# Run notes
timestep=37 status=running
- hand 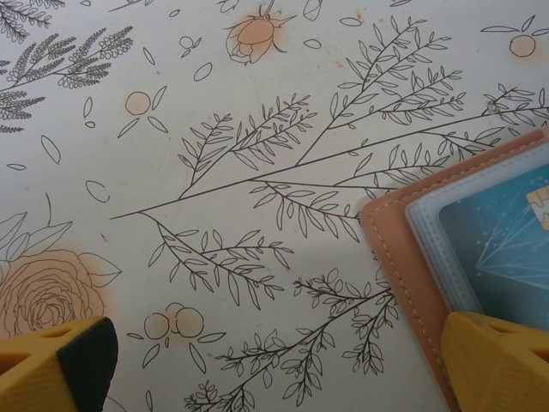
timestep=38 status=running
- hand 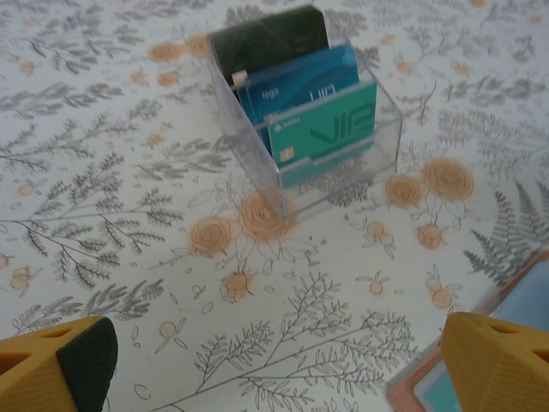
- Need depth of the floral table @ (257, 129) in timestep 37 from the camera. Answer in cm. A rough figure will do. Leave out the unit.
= 11
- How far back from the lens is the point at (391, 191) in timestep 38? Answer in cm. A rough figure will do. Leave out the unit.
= 26
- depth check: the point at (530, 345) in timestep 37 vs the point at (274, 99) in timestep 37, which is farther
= point at (274, 99) in timestep 37
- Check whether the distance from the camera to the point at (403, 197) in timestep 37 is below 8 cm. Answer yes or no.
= no
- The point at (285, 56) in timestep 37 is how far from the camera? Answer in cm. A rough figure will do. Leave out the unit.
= 12
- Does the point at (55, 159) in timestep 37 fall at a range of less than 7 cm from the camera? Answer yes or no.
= no
